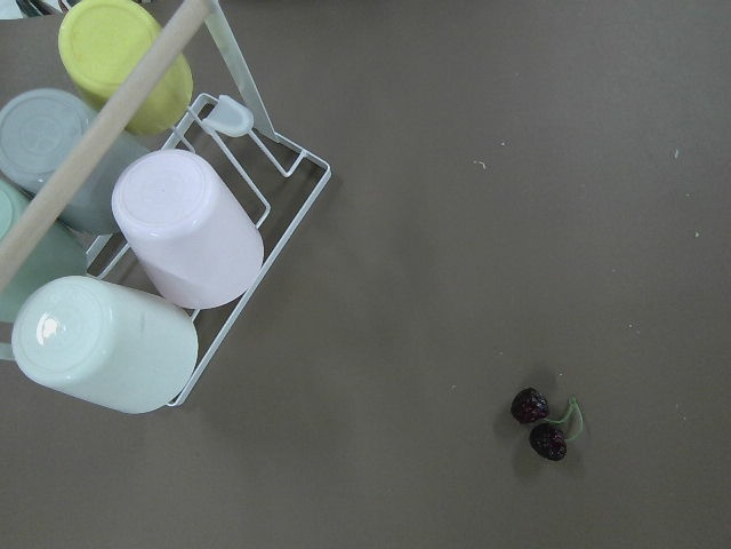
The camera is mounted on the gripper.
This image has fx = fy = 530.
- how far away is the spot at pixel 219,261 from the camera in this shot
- 30.6 centimetres
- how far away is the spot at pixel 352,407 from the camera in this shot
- 40.8 centimetres
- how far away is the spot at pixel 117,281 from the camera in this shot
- 42.9 centimetres
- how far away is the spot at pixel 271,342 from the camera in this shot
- 41.8 centimetres
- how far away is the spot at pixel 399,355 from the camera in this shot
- 41.5 centimetres
